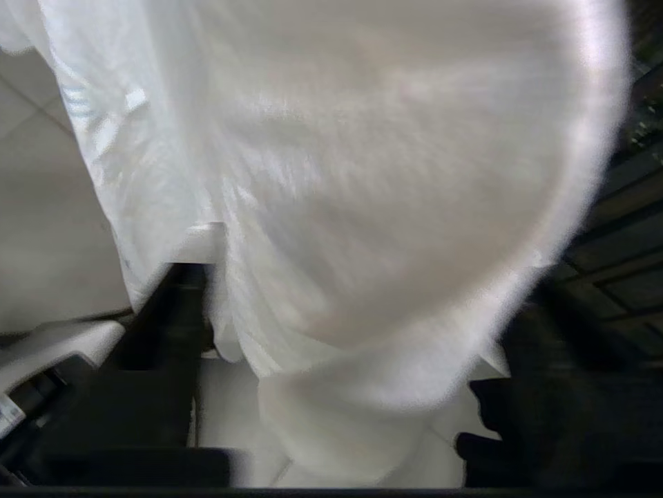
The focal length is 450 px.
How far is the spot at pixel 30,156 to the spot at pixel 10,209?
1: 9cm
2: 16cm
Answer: 2
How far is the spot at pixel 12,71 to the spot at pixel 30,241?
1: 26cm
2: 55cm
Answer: 2
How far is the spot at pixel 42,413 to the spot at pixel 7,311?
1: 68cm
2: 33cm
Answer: 2
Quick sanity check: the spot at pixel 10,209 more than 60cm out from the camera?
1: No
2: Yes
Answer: 2
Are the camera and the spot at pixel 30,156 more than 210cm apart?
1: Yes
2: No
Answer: 2
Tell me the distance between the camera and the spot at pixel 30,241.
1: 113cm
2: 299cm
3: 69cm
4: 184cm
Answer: 1
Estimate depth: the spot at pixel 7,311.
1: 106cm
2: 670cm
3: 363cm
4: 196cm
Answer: 1
